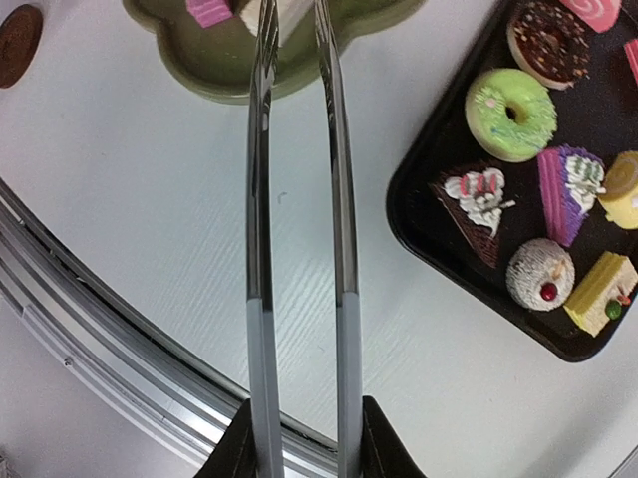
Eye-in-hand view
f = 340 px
Operator: To aim at the chocolate doughnut located at (x=545, y=34), where should the TCP go, across and up or down in m? Leave out the unit. Count left and down as positive.
Robot: [-0.176, -0.144]
Operator: Is the black tray located at (x=596, y=110) positioned less than 0.47 m from the arm's fingertips? Answer yes or no.
Robot: Yes.
Operator: how far ahead along the gripper direction is the chocolate doughnut located at (x=545, y=34)
Measure in m. Leave out the unit.
Robot: 0.168
